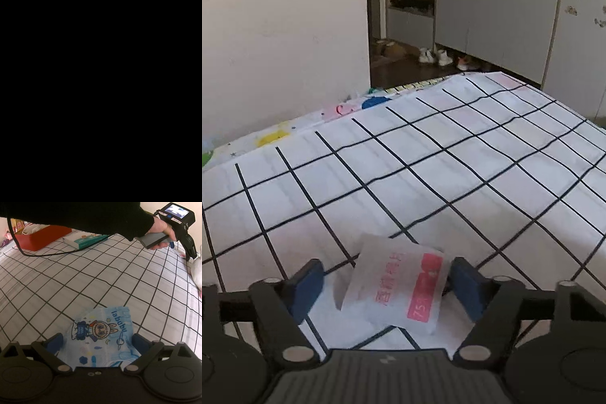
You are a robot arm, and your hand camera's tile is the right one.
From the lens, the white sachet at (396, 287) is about 15.3 centimetres away.
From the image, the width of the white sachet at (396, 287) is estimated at 4.9 centimetres.
